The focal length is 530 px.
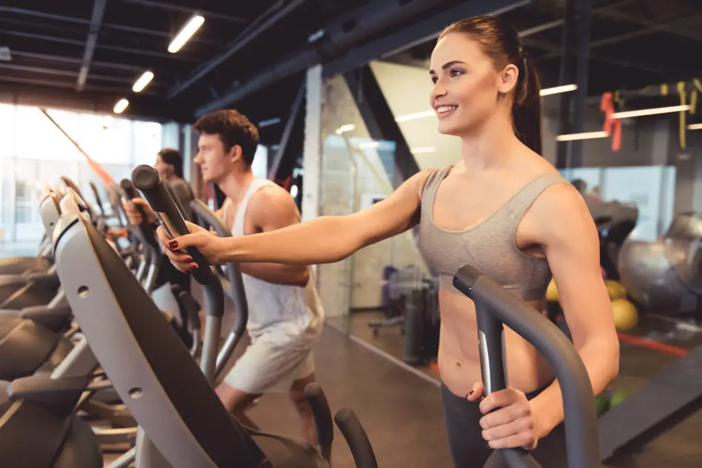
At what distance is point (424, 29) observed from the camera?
13.0 feet

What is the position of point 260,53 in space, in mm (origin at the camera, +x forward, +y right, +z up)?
(6703, -1144, 2289)

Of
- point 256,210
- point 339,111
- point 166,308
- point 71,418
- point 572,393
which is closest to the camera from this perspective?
point 572,393

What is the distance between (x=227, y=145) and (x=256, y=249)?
127cm

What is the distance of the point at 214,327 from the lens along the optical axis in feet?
5.08

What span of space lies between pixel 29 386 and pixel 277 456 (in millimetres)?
722

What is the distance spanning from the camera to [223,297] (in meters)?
1.45

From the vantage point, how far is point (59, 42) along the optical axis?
723 centimetres

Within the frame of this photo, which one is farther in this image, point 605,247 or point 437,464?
point 605,247

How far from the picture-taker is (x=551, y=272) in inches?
41.0

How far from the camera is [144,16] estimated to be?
595cm

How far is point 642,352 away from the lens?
10.5 ft

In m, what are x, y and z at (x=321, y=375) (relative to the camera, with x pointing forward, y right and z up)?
(3.88, -0.22, -1.04)

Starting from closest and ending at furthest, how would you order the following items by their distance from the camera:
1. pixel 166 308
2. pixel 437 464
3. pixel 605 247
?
pixel 437 464 → pixel 605 247 → pixel 166 308

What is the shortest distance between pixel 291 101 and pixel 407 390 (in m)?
5.35

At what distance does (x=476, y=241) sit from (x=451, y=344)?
0.27 meters

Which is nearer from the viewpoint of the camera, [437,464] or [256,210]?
[256,210]

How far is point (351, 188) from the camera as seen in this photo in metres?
5.26

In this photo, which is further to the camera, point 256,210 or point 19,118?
point 19,118

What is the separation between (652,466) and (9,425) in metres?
2.69

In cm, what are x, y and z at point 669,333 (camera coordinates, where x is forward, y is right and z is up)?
(307, 185, -58)

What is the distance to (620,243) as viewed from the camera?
309cm

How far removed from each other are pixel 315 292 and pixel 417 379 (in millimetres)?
2065
